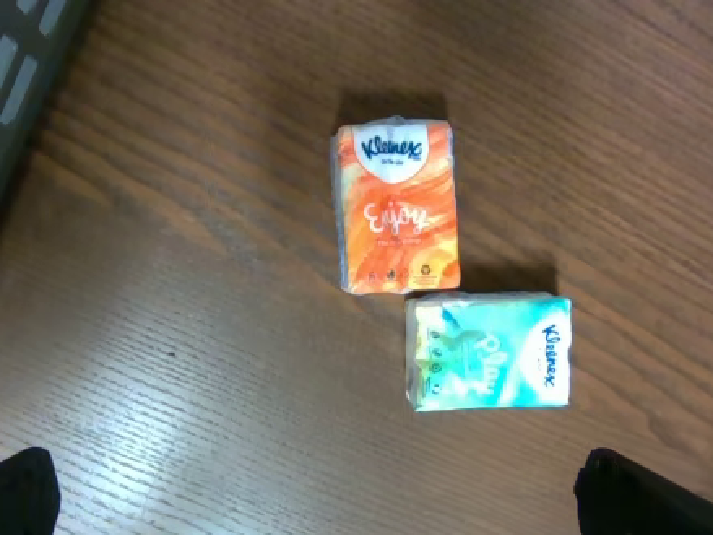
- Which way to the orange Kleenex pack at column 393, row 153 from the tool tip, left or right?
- From what I can see, right.
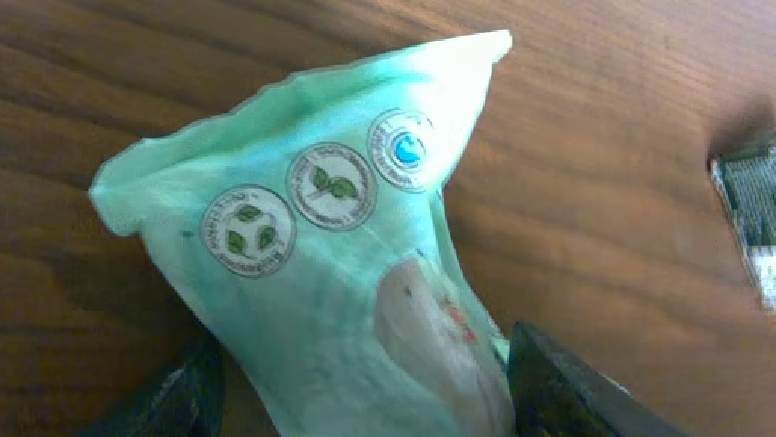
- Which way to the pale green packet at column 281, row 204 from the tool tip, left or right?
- From what I can see, left.
